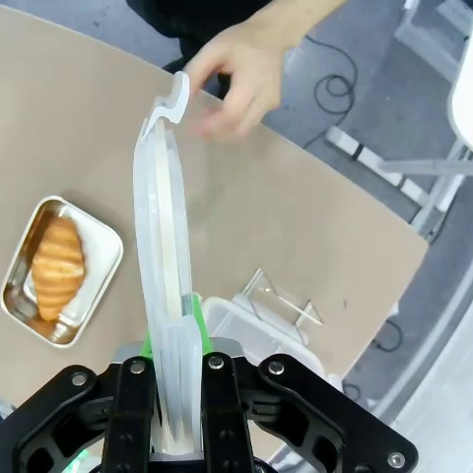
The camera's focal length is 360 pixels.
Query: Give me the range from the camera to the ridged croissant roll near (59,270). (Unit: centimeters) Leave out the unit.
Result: 44.8
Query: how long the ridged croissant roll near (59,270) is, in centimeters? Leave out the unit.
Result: 11.8
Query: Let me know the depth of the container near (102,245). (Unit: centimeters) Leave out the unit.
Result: 47.4
